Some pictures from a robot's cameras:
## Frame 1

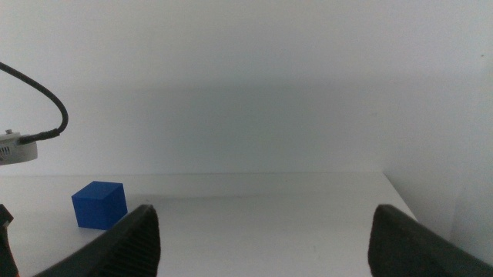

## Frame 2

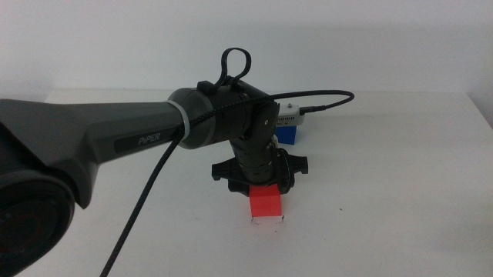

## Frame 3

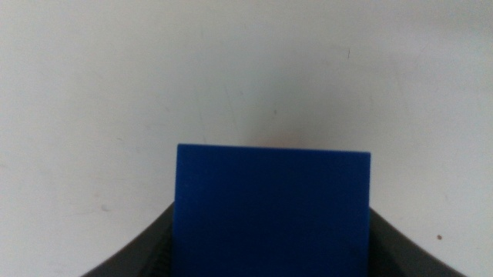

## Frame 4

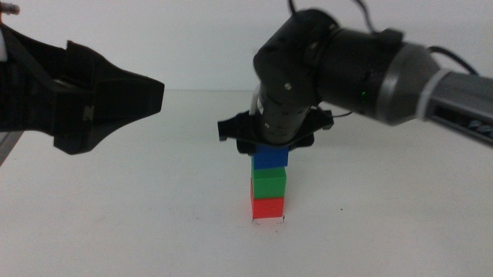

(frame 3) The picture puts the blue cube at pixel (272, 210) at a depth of 8.1cm.
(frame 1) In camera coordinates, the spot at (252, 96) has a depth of 62.1cm.
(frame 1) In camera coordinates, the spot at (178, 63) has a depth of 61.0cm.
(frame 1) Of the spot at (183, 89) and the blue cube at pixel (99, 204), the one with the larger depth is the spot at (183, 89).
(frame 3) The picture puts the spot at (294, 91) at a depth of 26.6cm.
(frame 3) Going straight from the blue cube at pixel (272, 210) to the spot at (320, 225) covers 1.2cm.
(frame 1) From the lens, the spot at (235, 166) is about 66.7cm away.
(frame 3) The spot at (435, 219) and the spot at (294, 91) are 13.8cm apart.
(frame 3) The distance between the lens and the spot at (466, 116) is 26.5cm.
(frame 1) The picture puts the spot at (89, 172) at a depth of 68.9cm.
